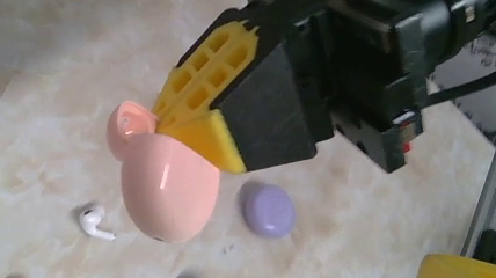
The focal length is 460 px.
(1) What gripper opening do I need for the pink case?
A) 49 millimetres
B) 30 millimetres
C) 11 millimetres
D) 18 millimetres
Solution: B)
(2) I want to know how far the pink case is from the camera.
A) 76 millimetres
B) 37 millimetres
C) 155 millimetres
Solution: C)
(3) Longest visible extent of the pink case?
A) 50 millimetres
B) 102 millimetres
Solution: A)
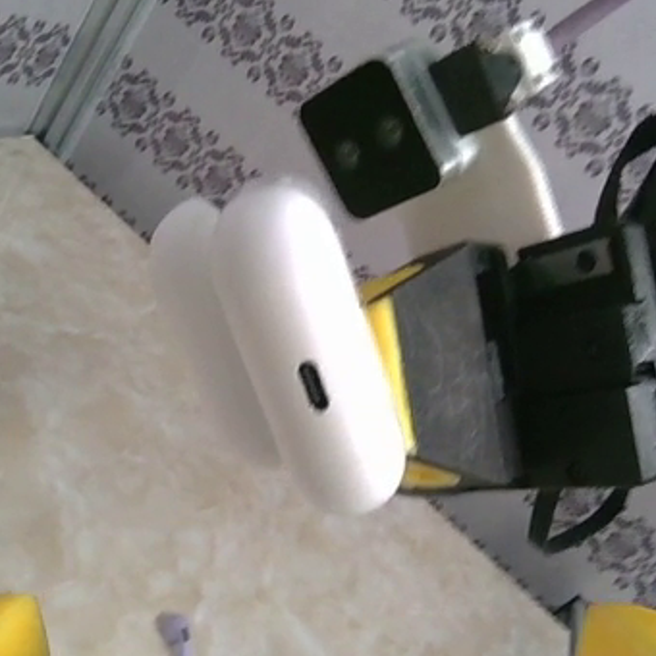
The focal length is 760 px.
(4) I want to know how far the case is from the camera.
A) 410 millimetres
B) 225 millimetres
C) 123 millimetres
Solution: C)
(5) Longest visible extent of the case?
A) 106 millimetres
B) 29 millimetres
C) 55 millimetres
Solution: C)
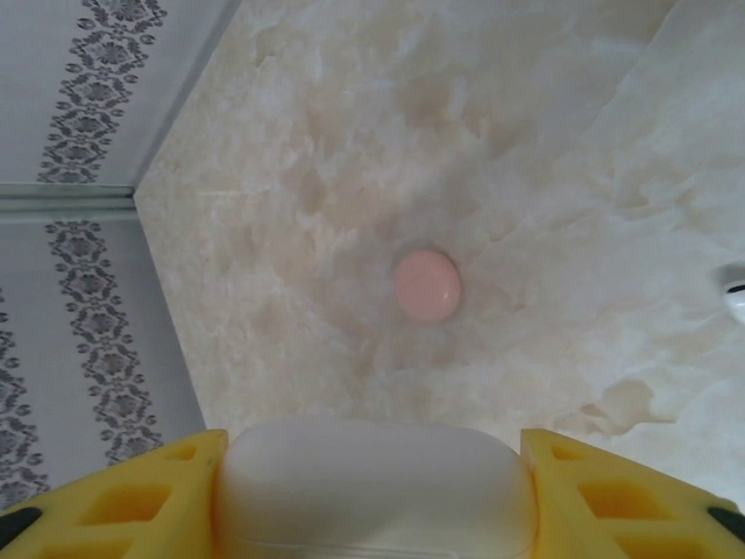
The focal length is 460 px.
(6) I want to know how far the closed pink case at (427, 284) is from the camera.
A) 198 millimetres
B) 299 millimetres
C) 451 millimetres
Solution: B)
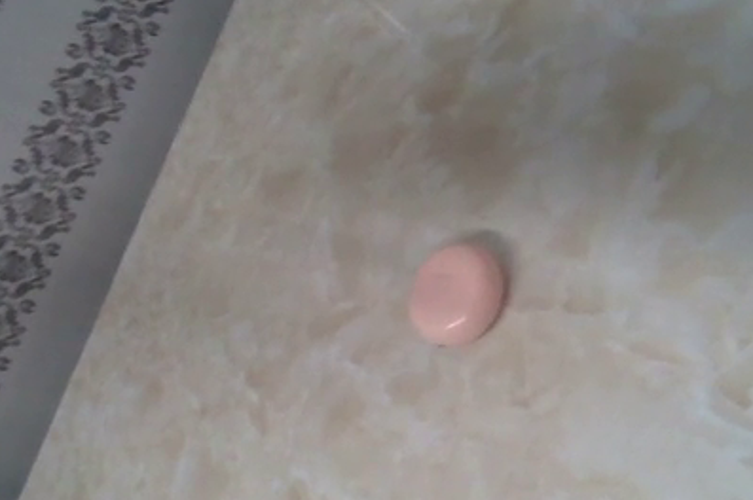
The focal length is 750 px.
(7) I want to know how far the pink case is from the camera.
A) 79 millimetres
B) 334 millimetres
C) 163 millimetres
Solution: B)
